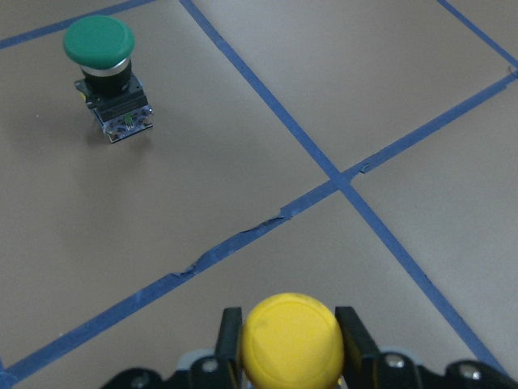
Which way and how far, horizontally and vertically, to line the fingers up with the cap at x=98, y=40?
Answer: left: 0.103 m, up: 0.137 m
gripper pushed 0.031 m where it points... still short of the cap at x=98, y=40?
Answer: yes
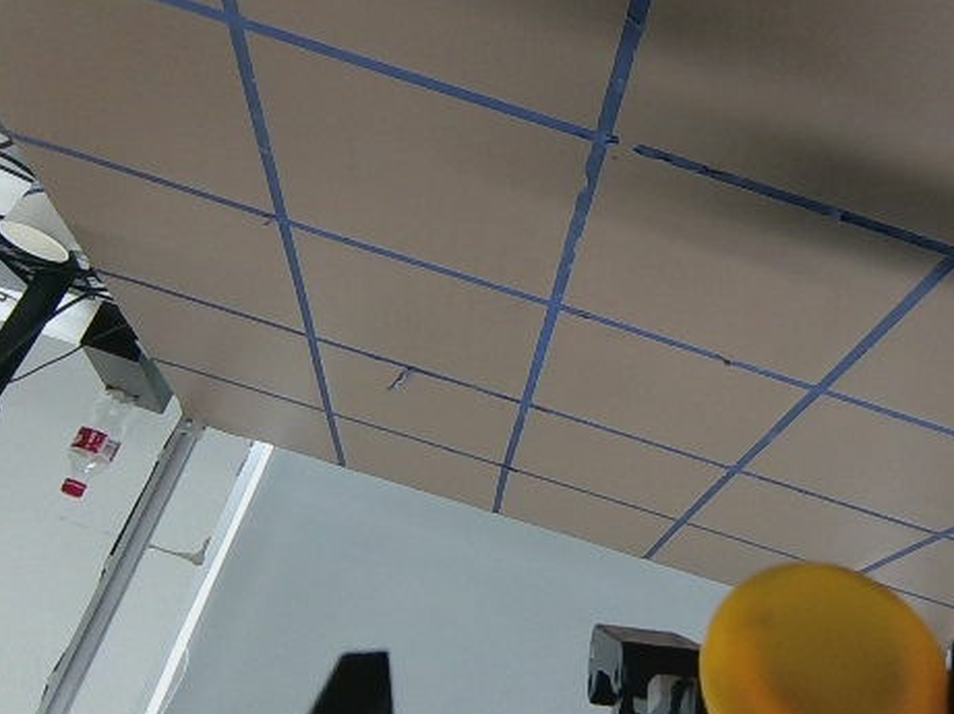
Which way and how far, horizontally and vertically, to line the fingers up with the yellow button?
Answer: right: 0.022 m, up: 0.010 m
